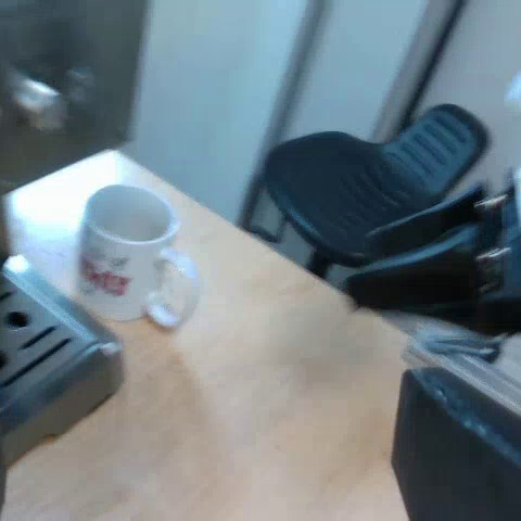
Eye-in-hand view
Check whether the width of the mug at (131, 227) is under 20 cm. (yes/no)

Yes

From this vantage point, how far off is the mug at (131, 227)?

59.5 cm

